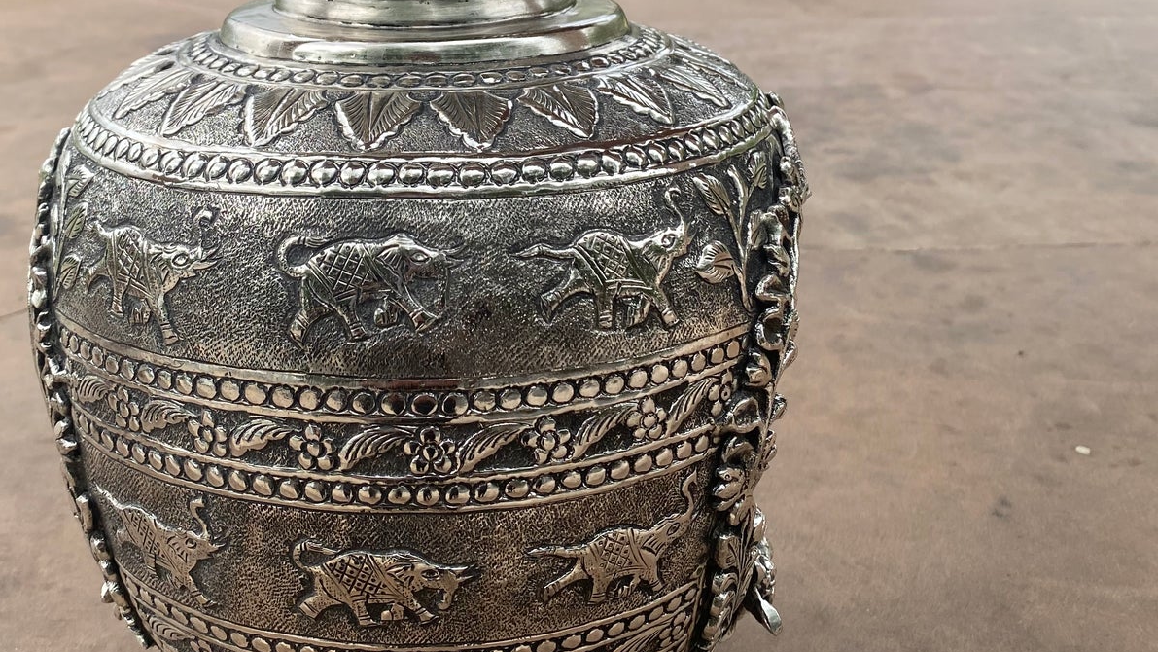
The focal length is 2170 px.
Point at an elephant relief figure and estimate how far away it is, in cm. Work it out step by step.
Location: (376, 583)
Opposite edges: (295, 564), (474, 577)
Apparent size = √((474 - 295)² + (577 - 564)²) = 179 px
Real size ≈ 6.7 cm
Distance = focal length · real size / apparent size = 2170 · 6.7 / 179 = 81.2 cm
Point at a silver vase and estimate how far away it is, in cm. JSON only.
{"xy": [423, 310], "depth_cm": 78.3}
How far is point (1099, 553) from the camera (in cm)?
110.6
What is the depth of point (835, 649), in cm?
103.0
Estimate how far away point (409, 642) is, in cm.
81.7
